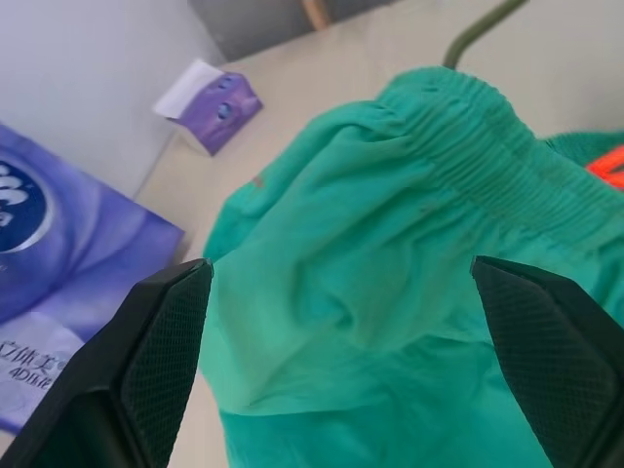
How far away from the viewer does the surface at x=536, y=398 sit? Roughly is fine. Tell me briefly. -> About 8 centimetres from the camera.
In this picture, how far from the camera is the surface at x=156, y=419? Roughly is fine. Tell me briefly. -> About 7 centimetres from the camera.
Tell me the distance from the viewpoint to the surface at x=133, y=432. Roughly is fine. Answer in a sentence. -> The surface at x=133, y=432 sits about 6 centimetres away.
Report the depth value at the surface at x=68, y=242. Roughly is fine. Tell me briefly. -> Maybe 34 centimetres.
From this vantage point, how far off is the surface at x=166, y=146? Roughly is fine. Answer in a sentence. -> The camera is 61 centimetres from the surface at x=166, y=146.
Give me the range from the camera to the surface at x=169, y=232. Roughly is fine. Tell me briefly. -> Looks like 41 centimetres.
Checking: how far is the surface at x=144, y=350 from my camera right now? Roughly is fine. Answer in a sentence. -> The surface at x=144, y=350 sits about 6 centimetres away.
